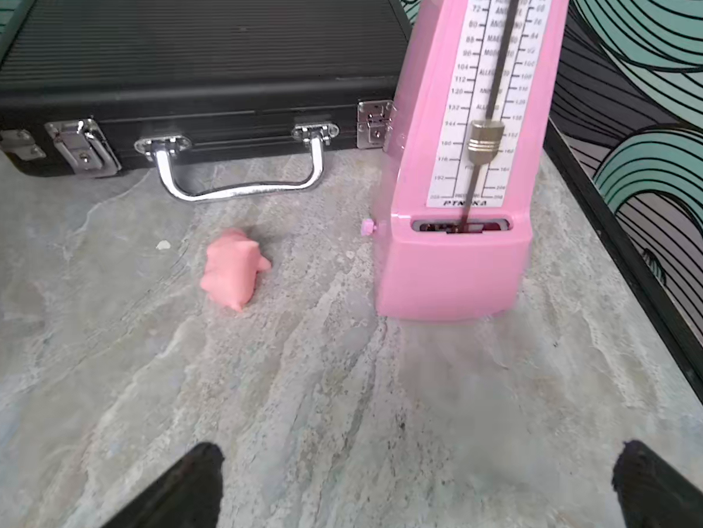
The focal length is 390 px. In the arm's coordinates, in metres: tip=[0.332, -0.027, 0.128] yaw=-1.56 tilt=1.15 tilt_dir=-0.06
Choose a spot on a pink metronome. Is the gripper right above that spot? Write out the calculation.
Pink metronome: at (470, 106)
Spot straight below the gripper: (374, 526)
Error right in the image ≈ 0.028 m
Error up in the image ≈ 0.140 m
Image right, in the arm's axes = (cos(yaw), sin(yaw)) = (cos(-1.56), sin(-1.56)) = (0.011, -1.000)
Image up, in the arm's axes = (-sin(yaw), cos(yaw)) = (1.000, 0.011)
Move = error right × image right + error up × image up = 0.028 × (0.011, -1.000) + 0.140 × (1.000, 0.011) = (0.140, -0.026) m
Goal = tip + move = (0.332, -0.027) + (0.140, -0.026) = (0.472, -0.053) m
Distance to move = √(0.140² + (-0.026)²) = 0.142 m
Lined up (within 0.02 m)? 0.142 ≥ 0.02, so no
